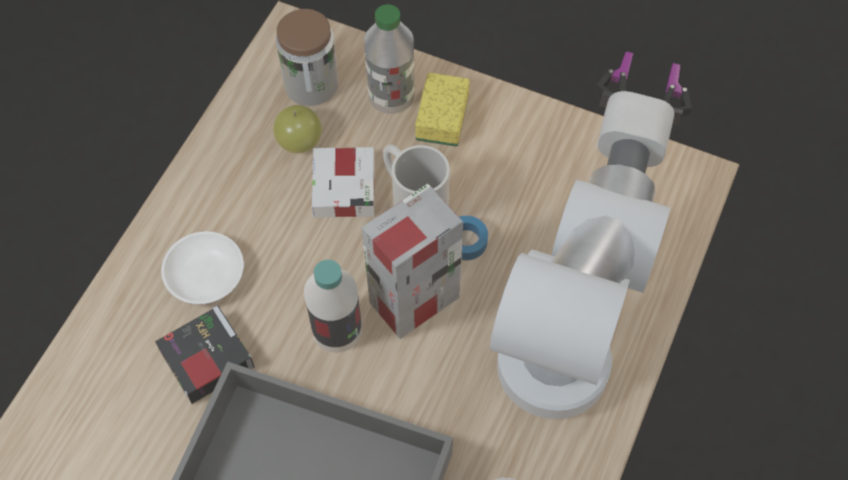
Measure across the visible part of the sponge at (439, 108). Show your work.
Real span ≈ 5.8 cm
Endpoints: (420, 104), (464, 114)
Span in pixels = sqrt((464 - 420)^2 + (114 - 104)^2) = 45 px
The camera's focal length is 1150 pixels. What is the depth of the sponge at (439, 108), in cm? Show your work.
Depth = focal length * real span / span in pixels = 1150 * 5.8 / 45 = 148.2 cm
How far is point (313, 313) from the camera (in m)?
1.267
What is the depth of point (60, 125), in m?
2.520
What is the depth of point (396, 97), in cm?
148.0
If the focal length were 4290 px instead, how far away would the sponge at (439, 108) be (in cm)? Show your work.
Depth = focal length * real span / span in pixels = 4290 * 5.8 / 45 = 552.9 cm
